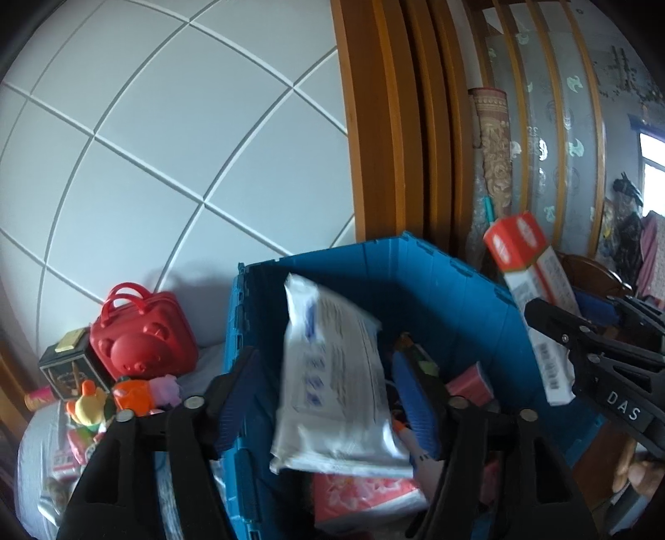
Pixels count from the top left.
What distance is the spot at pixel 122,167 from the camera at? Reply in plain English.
From the lens, the spot at pixel 122,167 is about 46.4 centimeters away.
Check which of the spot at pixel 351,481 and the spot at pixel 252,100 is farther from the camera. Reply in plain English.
Of the spot at pixel 351,481 and the spot at pixel 252,100, the camera is farther from the spot at pixel 252,100.
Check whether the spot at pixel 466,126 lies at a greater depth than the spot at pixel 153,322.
Yes
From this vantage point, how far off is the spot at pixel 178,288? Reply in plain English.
The camera sees the spot at pixel 178,288 at a depth of 66.5 centimeters.
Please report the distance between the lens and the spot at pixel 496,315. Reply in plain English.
Measured from the camera, the spot at pixel 496,315 is 33.4 centimeters away.
